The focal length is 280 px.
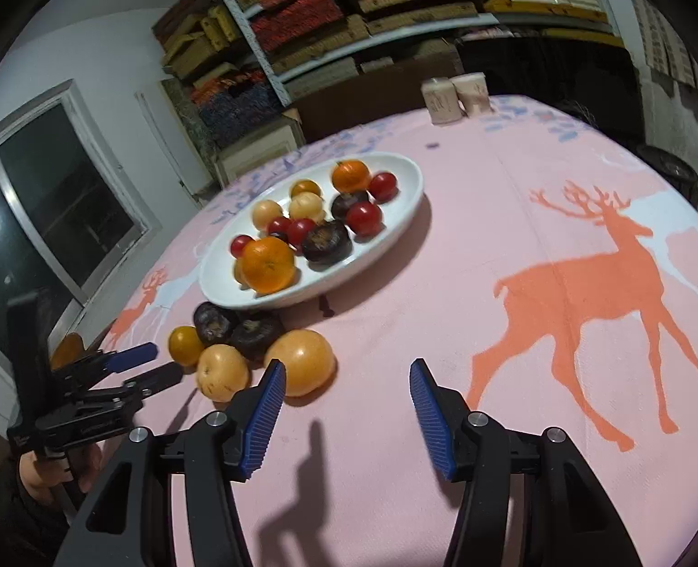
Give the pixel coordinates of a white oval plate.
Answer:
[402, 198]

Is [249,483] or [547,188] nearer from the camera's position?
[249,483]

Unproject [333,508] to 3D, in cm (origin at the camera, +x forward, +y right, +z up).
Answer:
(10.4, -0.7, -10.8)

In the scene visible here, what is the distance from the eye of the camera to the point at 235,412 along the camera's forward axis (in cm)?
8.0

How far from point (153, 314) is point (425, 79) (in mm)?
1373

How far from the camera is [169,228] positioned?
1326mm

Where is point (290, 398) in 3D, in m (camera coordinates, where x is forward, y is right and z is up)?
(0.164, -0.037, -0.073)

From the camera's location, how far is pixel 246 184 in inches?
25.59

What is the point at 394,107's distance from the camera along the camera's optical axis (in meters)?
1.15

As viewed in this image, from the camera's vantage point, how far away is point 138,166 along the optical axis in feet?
3.66

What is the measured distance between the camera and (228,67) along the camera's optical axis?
124.9 cm

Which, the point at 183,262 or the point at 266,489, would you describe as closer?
the point at 266,489

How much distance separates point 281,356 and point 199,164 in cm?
180.5

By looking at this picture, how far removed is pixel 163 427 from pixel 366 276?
0.22m

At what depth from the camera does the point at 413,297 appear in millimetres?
185

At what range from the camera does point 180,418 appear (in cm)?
18.1

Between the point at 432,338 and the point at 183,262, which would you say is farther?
the point at 183,262

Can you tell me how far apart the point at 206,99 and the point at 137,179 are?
69.5 cm

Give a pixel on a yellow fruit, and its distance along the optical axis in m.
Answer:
(307, 361), 0.151 m
